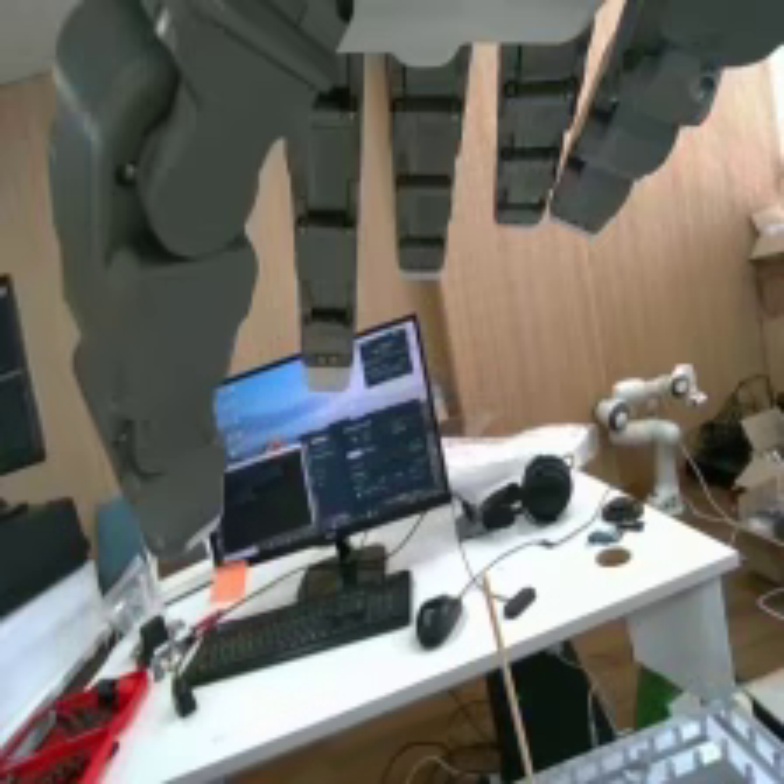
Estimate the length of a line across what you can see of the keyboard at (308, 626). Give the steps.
Actual size ≈ 42.1 cm
Edge pixels: (195, 659), (411, 597)
Size in the image = √((411 − 195)² + (659 − 597)²) = 225 px
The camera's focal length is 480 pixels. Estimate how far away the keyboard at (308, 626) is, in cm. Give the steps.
Distance = focal length × actual size ÷ size in the image = 480 × 42.1 ÷ 225 = 89.8 cm
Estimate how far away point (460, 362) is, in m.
2.624
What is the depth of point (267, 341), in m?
2.713
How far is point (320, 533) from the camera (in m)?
1.049
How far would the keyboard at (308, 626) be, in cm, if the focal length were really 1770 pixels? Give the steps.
Distance = focal length × actual size ÷ size in the image = 1770 × 42.1 ÷ 225 = 331.2 cm
